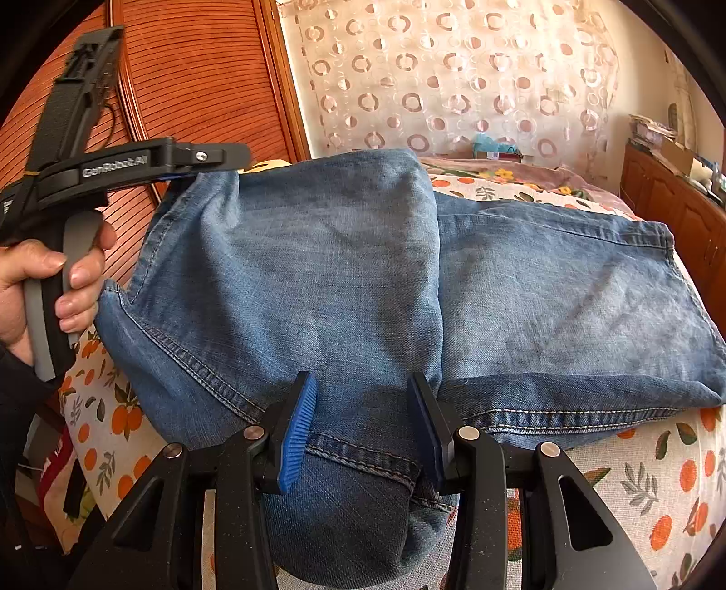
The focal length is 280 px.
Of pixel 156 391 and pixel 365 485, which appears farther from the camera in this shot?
pixel 156 391

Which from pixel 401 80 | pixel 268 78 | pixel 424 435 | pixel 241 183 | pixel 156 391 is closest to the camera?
pixel 424 435

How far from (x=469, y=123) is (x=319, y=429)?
1.95 metres

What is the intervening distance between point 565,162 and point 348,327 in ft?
6.39

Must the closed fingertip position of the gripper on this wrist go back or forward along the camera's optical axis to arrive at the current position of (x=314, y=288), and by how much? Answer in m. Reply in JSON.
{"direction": "forward", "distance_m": 0.036}

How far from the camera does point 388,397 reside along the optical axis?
0.387 feet

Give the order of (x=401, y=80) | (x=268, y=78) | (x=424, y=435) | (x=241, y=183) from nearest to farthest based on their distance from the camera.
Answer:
(x=424, y=435), (x=241, y=183), (x=268, y=78), (x=401, y=80)

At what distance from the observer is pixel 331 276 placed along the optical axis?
0.17 meters

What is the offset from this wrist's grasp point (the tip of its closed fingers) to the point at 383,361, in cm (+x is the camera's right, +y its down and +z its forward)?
(0.9, -1.2, 0.1)

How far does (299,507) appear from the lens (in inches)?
3.33

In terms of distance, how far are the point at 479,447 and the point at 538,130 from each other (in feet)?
6.45

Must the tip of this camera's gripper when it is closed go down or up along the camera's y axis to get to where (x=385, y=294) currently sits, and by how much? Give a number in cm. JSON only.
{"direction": "up", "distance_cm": 4.4}

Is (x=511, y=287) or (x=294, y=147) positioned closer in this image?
(x=511, y=287)

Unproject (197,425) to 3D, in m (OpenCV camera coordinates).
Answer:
(-0.084, 0.060, 0.118)

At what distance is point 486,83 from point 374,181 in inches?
70.42

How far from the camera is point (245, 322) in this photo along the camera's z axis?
0.504 feet

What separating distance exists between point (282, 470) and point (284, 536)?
4.1 centimetres

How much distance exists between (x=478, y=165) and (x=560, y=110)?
919mm

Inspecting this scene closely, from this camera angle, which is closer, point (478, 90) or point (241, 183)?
point (241, 183)

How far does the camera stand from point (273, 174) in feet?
0.75

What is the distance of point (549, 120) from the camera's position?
3.848 ft

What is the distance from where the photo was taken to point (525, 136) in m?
1.33

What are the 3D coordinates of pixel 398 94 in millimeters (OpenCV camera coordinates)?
(235, -1396, 1469)

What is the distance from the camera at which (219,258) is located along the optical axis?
189 mm

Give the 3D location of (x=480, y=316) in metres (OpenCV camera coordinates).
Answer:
(0.062, 0.005, 0.141)

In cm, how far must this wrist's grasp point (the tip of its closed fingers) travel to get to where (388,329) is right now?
3.0

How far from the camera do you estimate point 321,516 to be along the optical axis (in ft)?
0.27
